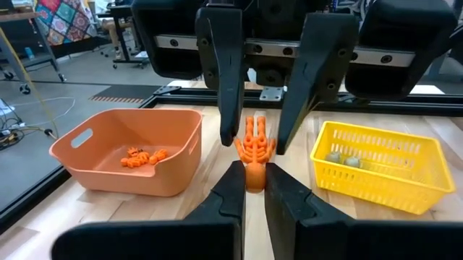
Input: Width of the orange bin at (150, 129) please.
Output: Something like 21.2 cm.
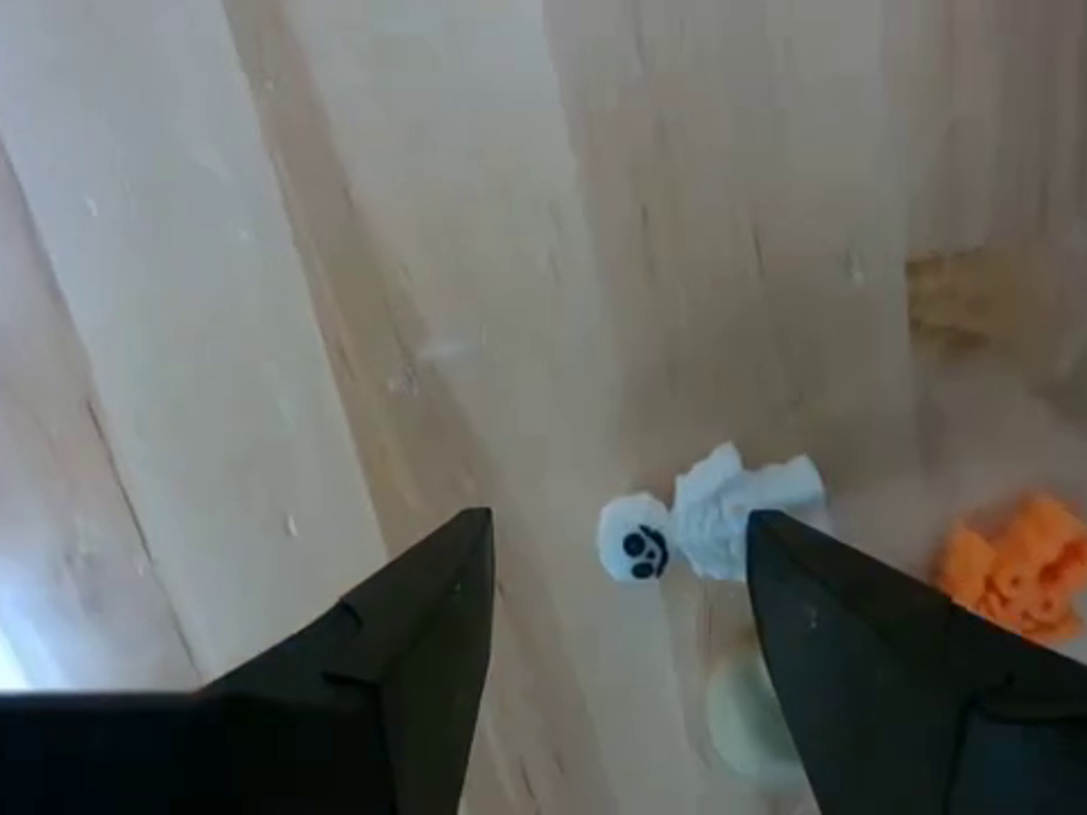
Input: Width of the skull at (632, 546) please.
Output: Something like 1.1 cm.
